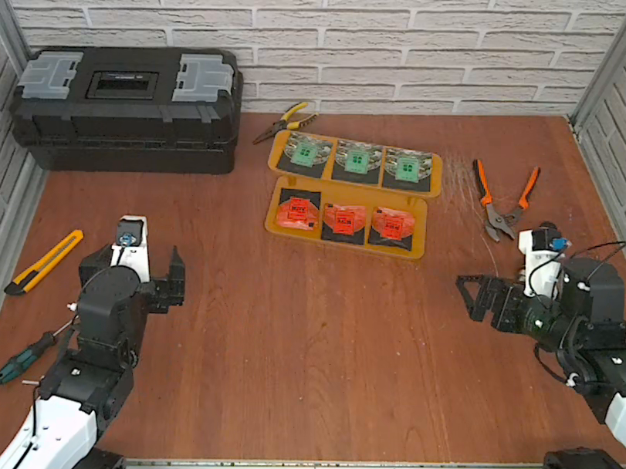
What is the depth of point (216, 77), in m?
1.049
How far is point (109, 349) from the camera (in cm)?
61.9
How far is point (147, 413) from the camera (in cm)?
84.3
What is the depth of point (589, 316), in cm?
62.8
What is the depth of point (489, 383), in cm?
87.2
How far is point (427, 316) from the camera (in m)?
0.943
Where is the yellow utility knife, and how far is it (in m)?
(59, 254), 0.998 m
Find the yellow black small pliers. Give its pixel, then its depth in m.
(290, 119), 1.220 m
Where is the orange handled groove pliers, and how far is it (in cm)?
(497, 224), 104.4 cm
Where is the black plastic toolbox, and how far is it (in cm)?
(144, 109), 100.9 cm
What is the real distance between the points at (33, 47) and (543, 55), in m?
1.036
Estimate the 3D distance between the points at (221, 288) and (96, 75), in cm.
45.9
